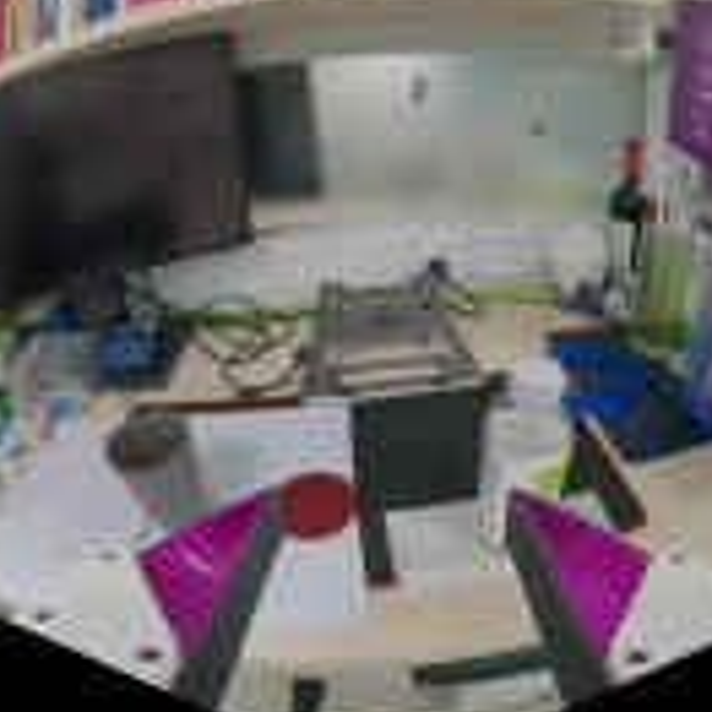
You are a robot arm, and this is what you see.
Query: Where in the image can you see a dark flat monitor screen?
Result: (x=78, y=165)
